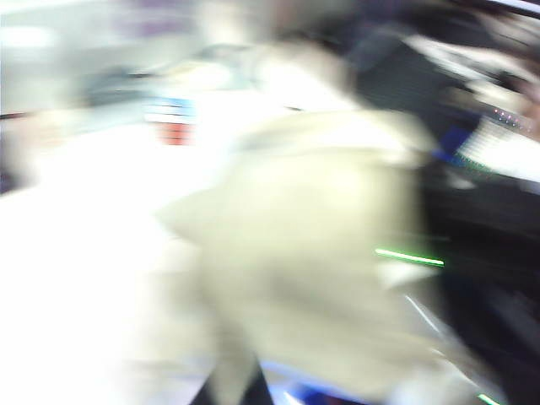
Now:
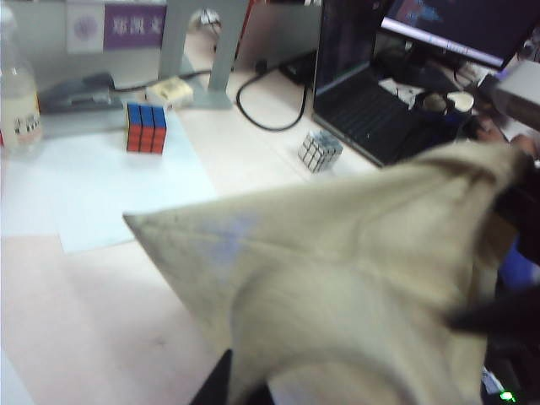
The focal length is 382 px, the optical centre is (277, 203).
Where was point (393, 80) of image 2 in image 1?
[441, 38]
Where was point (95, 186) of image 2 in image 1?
[131, 181]
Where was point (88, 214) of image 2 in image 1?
[125, 211]
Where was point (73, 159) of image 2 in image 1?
[110, 153]
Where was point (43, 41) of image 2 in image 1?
[74, 37]
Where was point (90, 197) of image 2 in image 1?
[126, 192]
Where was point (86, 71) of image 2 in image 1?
[118, 59]
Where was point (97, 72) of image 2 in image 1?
[128, 59]
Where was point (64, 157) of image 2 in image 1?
[101, 151]
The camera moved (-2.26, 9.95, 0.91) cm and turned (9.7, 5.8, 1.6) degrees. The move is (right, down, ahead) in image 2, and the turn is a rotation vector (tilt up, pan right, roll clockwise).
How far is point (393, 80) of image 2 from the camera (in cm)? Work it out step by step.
Same point in image 1: (441, 38)
Lens distortion: small
With the camera's turn undone = (441, 38) rotated by (-9.7, -5.8, -1.6) degrees = (386, 111)
Disparity in y = 111 - 80 = 31 px
Pixels from centre = 111 - 203 = -92 px
Depth = (focal length * move down - pixels from centre * move ahead) / disparity = (382 * 9.95 - (-92) * 0.91) / 31 = (3800.9 - (-83.72)) / 31 = 3884.62 / 31 = 125.3 cm
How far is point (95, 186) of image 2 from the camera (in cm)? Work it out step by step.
Same point in image 1: (131, 181)
Lens distortion: small
With the camera's turn undone = (131, 181) rotated by (-9.7, -5.8, -1.6) degrees = (84, 251)
Disparity in y = 251 - 186 = 65 px
Pixels from centre = 251 - 203 = 48 px
Depth = (focal length * move down - pixels from centre * move ahead) / disparity = (382 * 9.95 - 48 * 0.91) / 65 = (3800.9 - 43.68) / 65 = 3757.22 / 65 = 57.8 cm
